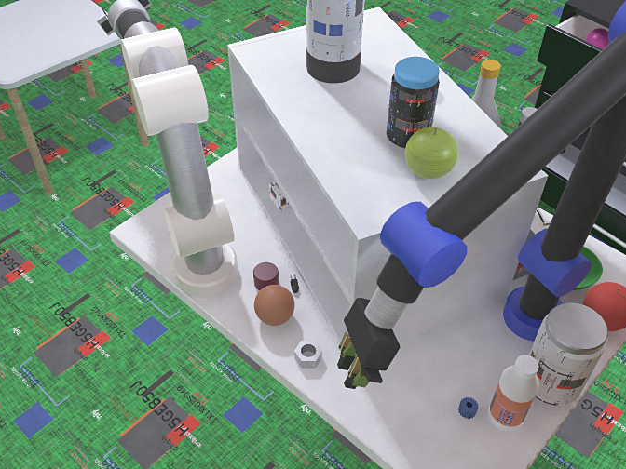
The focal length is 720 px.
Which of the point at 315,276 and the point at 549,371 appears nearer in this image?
the point at 549,371

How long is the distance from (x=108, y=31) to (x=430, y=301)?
75.3 centimetres

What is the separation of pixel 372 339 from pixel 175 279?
1.559 feet

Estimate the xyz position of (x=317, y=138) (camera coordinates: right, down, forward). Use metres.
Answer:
(0.006, -0.143, 1.064)

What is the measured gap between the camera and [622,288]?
115.2cm

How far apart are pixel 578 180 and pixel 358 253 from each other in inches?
12.05

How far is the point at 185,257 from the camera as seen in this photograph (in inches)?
47.16

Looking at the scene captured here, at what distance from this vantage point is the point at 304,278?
1238 millimetres

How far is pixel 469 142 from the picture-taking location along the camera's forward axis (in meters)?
1.059

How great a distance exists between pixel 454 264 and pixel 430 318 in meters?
0.317

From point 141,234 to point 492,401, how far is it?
2.233 ft

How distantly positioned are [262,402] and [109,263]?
68.2cm

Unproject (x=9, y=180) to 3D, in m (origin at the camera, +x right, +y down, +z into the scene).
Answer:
(-1.046, -0.188, 2.440)

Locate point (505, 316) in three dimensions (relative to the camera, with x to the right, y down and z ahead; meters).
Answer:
(0.314, 0.135, 1.183)

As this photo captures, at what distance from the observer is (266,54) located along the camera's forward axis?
3.976 ft

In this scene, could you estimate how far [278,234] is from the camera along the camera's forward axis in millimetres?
1308

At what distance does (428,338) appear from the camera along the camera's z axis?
3.836 feet

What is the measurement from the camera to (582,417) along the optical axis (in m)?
1.857

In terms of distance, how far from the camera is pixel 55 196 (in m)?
2.386
